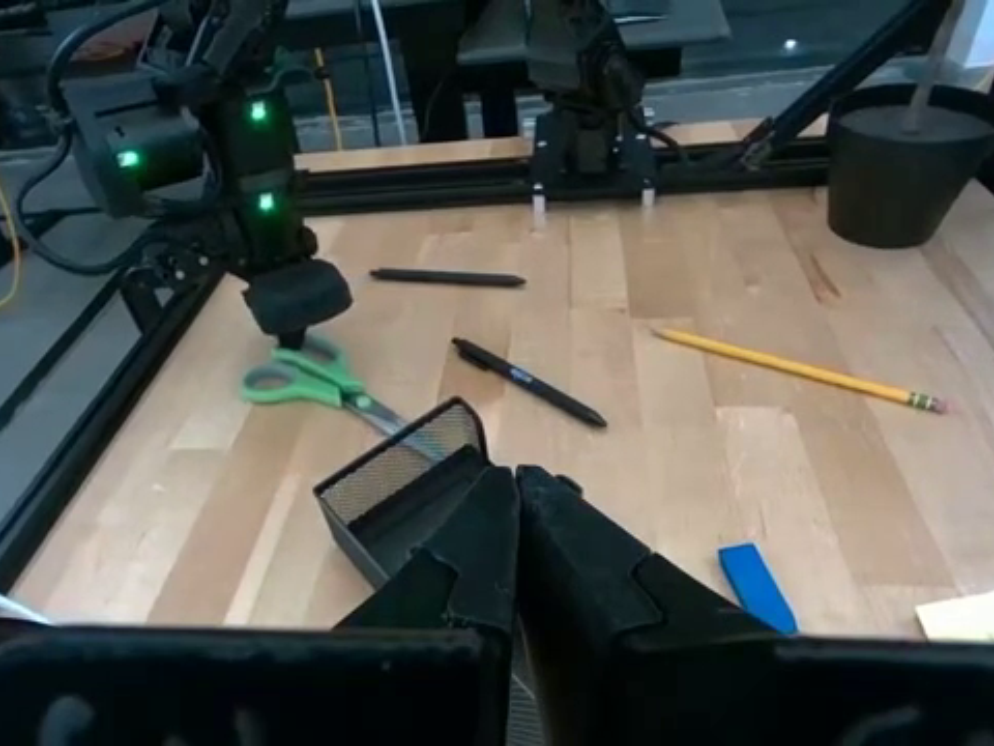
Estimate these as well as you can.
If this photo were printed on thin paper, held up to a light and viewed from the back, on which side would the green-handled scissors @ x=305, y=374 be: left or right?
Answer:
right
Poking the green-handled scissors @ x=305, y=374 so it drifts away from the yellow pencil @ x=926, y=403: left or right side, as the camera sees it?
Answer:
right
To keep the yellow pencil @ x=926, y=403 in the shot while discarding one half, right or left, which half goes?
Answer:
left
